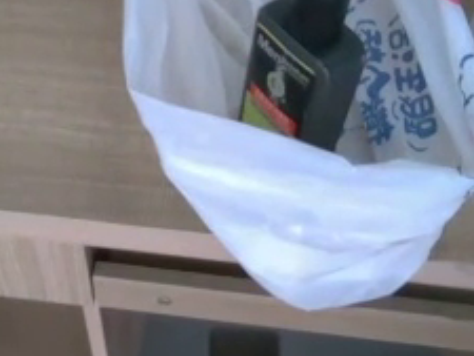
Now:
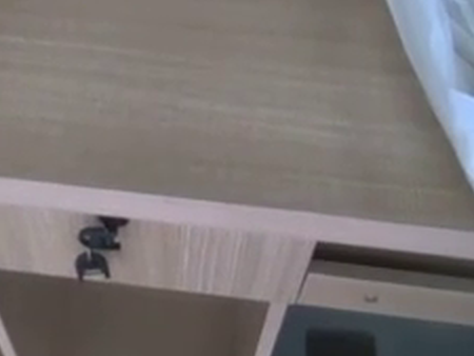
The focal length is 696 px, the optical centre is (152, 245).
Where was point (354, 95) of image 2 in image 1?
[124, 96]
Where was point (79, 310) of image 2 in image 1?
out of view
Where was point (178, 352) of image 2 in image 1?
[65, 354]
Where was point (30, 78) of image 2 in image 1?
out of view
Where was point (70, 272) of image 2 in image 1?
out of view
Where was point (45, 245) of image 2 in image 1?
out of view
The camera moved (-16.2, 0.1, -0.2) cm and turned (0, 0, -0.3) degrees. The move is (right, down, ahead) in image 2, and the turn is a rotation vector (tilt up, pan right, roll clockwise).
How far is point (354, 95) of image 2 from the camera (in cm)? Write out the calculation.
In image 1: (124, 96)
Lens distortion: small
With the camera's turn undone = (124, 96) rotated by (0, 0, 0.3) degrees = (125, 96)
Shift in x = 125 - 354 = -229 px
Pixels from centre = 125 - 152 = -27 px
Depth = (focal length × move right - pixels from centre × move ahead) / shift = (696 × (-16.2) - (-27) × (-0.2)) / (-229) = (-11275.2 - 5.4) / (-229) = -11280.6 / (-229) = 49.3 cm
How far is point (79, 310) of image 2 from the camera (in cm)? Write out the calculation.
In image 1: out of view, so can't triangulate
Depth ≈ 103.0 cm
